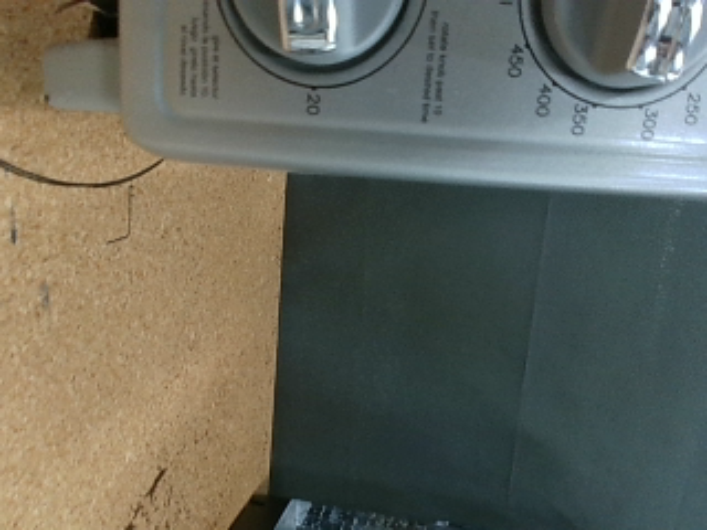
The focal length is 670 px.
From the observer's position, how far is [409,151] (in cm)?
14.1

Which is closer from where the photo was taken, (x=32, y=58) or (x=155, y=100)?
(x=155, y=100)

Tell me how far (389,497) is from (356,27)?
476mm

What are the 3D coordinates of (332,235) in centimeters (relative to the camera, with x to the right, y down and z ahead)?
(-2.4, -2.0, 51.3)

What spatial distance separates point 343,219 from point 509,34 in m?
0.38

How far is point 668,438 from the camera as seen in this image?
48.8 cm

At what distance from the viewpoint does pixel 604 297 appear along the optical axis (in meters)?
0.47

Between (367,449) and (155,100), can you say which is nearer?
(155,100)

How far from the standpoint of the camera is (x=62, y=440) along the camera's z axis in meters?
0.27

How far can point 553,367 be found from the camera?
493 millimetres

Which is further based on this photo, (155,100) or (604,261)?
(604,261)

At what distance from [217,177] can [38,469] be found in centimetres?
18.6

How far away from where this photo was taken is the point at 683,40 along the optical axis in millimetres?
119

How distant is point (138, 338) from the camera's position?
317mm

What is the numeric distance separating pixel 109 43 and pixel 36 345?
0.13 metres

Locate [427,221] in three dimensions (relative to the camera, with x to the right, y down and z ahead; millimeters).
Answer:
(47, -29, 495)

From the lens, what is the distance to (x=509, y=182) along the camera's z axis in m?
0.14

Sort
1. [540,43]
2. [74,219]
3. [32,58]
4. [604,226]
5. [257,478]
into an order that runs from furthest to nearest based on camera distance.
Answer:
[257,478] → [604,226] → [74,219] → [32,58] → [540,43]

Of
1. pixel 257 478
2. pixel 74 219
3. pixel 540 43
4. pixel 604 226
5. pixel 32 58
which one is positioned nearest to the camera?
pixel 540 43

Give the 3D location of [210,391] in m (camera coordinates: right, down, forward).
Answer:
(-0.094, 0.079, 0.414)

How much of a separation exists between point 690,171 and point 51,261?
211 millimetres

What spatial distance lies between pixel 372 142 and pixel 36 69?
5.72 inches

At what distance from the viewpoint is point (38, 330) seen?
0.24 m
